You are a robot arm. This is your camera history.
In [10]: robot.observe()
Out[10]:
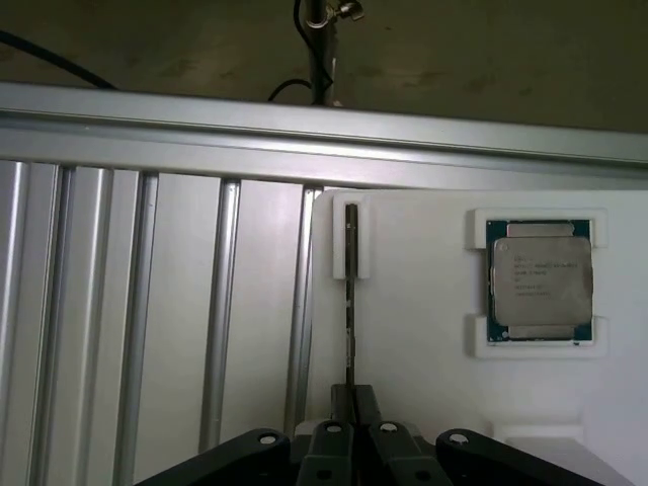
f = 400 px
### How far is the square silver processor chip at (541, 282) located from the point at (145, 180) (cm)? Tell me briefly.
It's about 18.5 cm.

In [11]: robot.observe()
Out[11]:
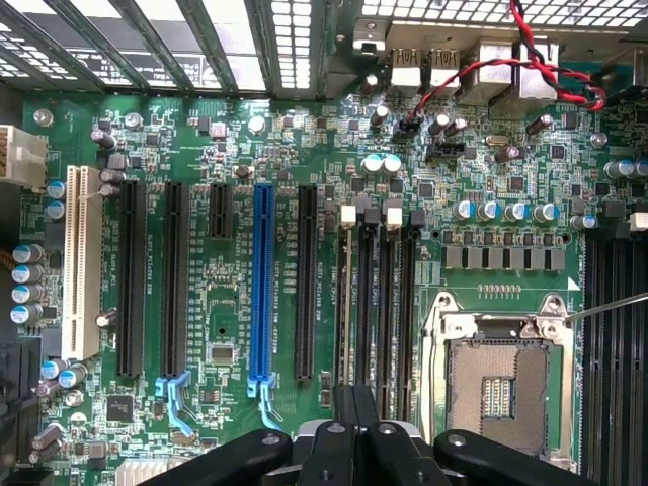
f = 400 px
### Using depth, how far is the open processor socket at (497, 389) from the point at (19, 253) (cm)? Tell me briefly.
It comes to 23.7 cm.

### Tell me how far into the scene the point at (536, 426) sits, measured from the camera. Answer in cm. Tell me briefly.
Around 19.8 cm.

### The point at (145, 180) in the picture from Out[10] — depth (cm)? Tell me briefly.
19.1 cm, roughly.

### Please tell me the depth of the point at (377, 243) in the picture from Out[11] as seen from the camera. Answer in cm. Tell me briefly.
Roughly 19.5 cm from the viewpoint.

